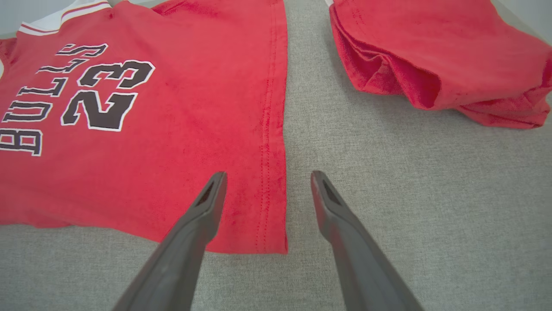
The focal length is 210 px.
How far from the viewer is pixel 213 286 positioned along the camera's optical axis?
13.8cm

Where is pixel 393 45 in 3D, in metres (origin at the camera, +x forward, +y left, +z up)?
(0.152, -0.086, 0.079)

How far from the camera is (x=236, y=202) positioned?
5.85 inches

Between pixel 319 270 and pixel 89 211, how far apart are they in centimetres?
17.2

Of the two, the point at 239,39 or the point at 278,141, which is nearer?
the point at 278,141

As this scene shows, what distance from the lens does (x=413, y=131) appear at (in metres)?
0.169

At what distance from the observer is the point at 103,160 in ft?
0.559

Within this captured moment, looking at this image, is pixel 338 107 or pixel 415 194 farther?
pixel 338 107

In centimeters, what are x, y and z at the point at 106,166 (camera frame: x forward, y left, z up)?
(16.7, 13.6, -1.0)

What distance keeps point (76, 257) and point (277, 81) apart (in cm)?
21.1

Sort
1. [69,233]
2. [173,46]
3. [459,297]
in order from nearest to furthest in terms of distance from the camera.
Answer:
[459,297] < [69,233] < [173,46]

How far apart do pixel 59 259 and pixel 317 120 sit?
0.739 ft

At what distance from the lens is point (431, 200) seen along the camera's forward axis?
5.84 inches

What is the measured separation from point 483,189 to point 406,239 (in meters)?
0.072

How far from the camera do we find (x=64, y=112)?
0.196 meters

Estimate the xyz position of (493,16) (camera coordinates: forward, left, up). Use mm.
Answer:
(181, -201, 127)

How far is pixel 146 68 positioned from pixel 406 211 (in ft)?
0.876

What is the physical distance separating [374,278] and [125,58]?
0.289m

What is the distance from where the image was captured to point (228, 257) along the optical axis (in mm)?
142

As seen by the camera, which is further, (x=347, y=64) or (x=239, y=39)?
(x=239, y=39)

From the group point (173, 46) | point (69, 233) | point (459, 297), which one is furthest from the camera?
point (173, 46)

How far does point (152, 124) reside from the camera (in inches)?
7.09

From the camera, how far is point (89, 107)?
0.192 m
